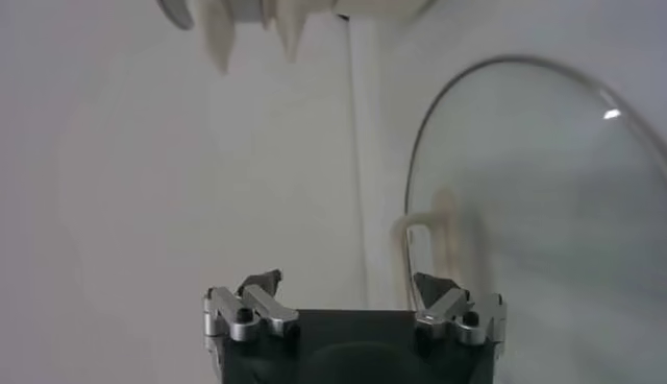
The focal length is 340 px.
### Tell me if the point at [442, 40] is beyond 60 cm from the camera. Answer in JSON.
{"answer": false}

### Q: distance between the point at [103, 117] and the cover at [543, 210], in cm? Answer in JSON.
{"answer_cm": 60.7}

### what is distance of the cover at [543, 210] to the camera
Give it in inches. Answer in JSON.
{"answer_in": 8.3}

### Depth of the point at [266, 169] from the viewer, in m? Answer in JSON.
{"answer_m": 0.579}

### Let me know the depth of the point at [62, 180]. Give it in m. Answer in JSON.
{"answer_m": 0.535}

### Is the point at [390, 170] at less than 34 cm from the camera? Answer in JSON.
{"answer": false}

